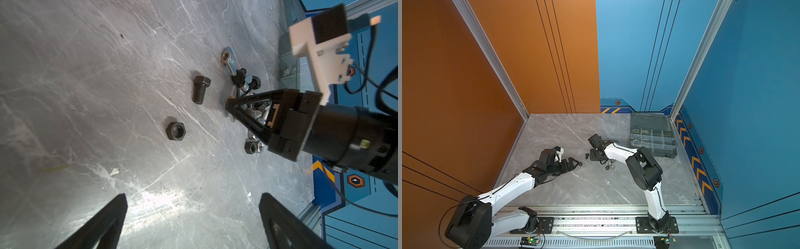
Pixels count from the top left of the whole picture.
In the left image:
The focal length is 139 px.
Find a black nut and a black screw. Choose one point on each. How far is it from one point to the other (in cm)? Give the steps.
Black nut: pixel (175, 131), depth ≈ 17.5 cm
Black screw: pixel (201, 89), depth ≈ 18.9 cm
Gap in the image plane ≈ 6.1 cm
Depth gap = 18.9 - 17.5 = 1.4 cm
Total distance = sqrt(gap in the image plane^2 + depth gap^2) = sqrt(6.1^2 + 1.4^2) = 6.3 cm
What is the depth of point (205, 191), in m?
0.205
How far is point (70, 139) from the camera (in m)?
0.117
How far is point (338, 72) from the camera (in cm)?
16.3
